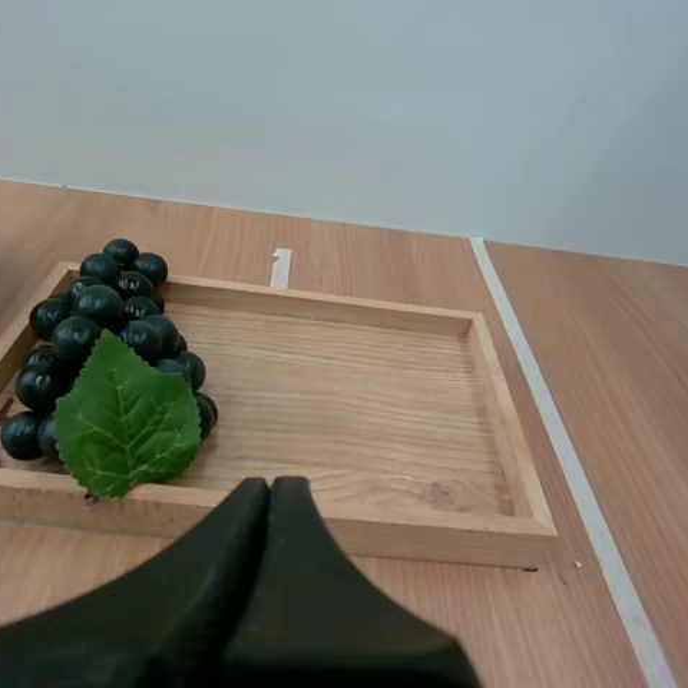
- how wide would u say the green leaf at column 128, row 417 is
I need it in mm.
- It's about 54 mm across.
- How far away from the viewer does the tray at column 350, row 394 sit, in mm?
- 297 mm from the camera.
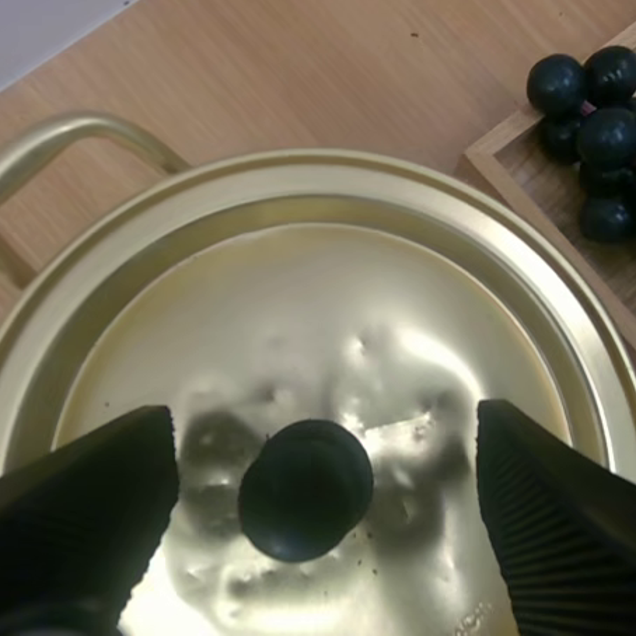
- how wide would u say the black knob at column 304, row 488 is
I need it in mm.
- It's about 32 mm across.
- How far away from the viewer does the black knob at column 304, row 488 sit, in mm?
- 105 mm from the camera.
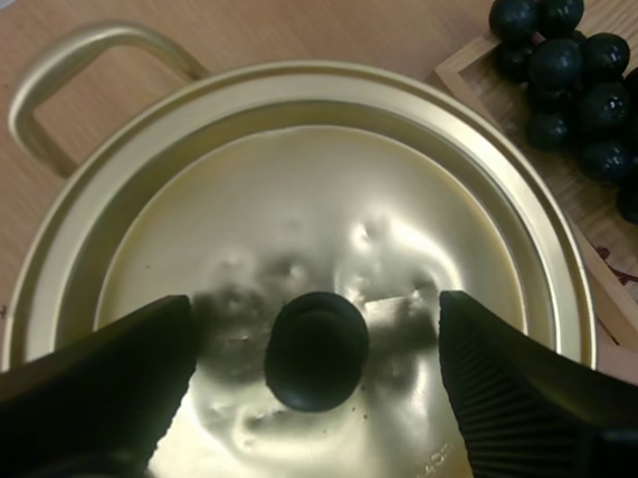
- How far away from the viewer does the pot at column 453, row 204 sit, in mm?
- 140 mm from the camera.
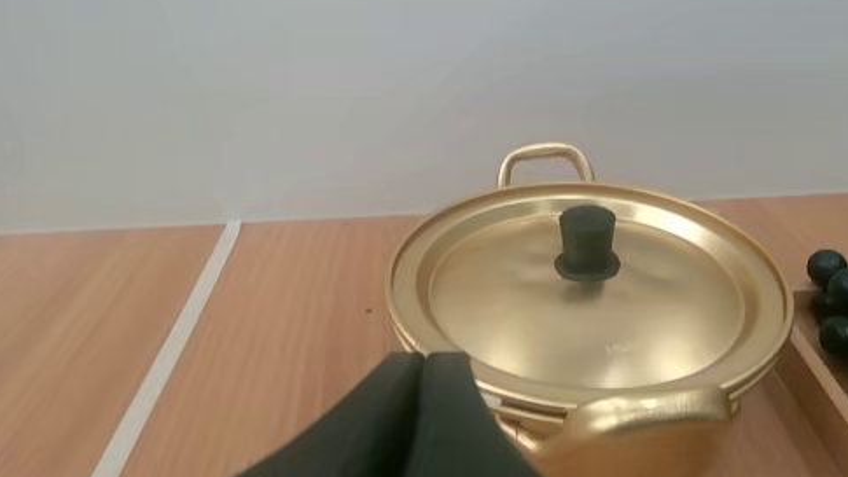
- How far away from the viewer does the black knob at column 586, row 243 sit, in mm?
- 277 mm from the camera.
